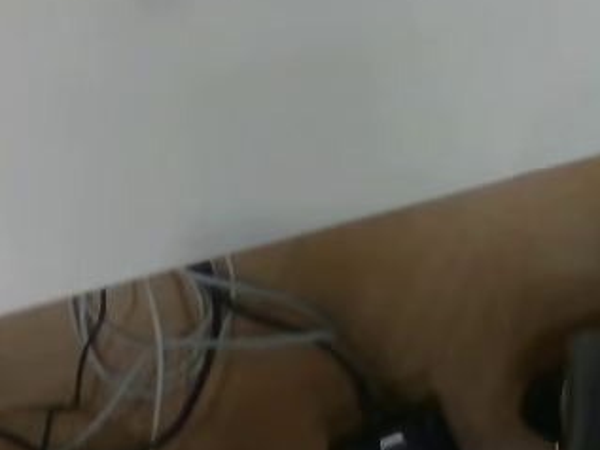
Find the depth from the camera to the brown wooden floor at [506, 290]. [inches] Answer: 44.7 in
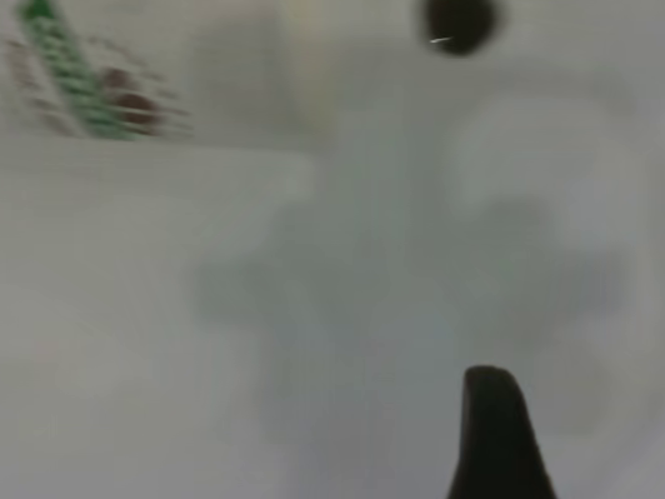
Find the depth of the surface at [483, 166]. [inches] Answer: 11.5 in
